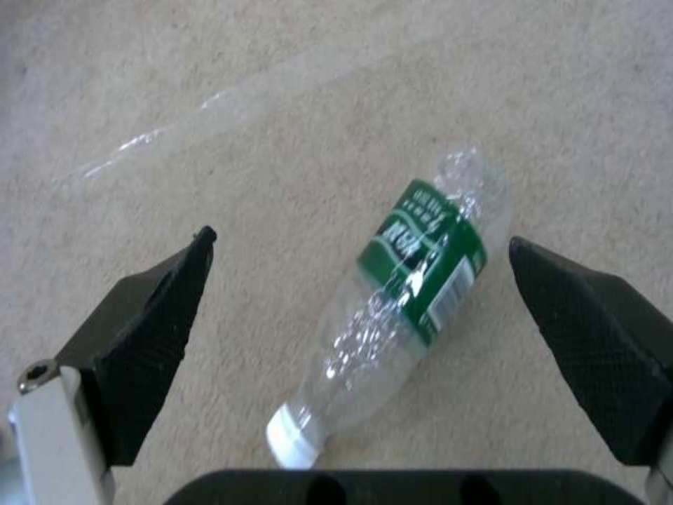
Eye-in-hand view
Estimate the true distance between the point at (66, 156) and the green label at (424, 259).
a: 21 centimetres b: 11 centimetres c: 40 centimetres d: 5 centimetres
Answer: c: 40 centimetres
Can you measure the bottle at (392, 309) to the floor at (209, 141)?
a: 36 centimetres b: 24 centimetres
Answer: b: 24 centimetres
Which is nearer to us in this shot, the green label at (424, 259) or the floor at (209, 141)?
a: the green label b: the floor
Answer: a: the green label
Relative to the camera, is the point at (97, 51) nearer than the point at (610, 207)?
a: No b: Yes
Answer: a: No
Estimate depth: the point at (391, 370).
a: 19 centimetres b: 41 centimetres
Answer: a: 19 centimetres
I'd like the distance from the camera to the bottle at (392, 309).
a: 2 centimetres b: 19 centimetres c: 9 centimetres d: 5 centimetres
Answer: b: 19 centimetres
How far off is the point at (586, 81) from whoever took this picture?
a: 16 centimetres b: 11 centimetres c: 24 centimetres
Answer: c: 24 centimetres
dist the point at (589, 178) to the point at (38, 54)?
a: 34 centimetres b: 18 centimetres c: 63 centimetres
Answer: c: 63 centimetres
